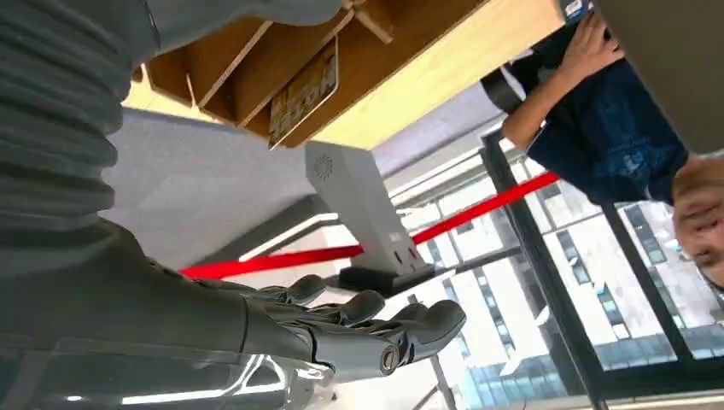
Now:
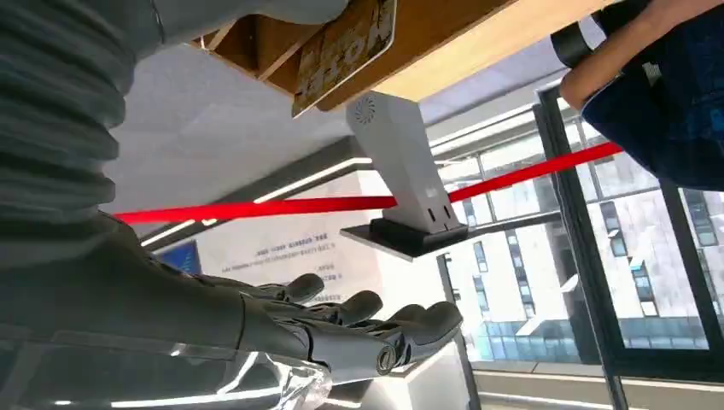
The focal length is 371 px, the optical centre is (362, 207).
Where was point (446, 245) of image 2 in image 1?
[415, 284]
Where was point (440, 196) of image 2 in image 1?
[404, 240]
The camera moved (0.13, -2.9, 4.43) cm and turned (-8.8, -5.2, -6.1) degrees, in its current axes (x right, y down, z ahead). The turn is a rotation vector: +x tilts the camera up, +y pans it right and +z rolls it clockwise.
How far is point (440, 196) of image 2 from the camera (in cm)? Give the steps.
Match in image 1: (404, 240)
Lens distortion: small
With the camera's turn undone = (404, 240) rotated by (8.8, 5.2, 6.1) degrees = (438, 189)
Shift in y = 189 - 196 = -7 px, too small to triangulate
Depth: about 130.8 cm
